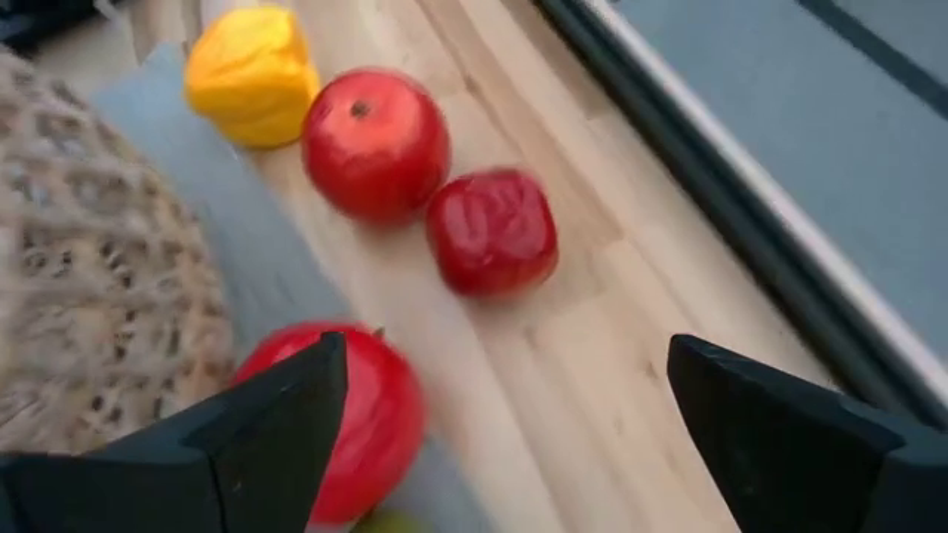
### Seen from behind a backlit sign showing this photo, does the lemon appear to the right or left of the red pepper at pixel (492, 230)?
right

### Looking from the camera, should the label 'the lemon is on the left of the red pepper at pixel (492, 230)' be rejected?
no

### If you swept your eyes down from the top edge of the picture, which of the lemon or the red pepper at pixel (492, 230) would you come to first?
the lemon

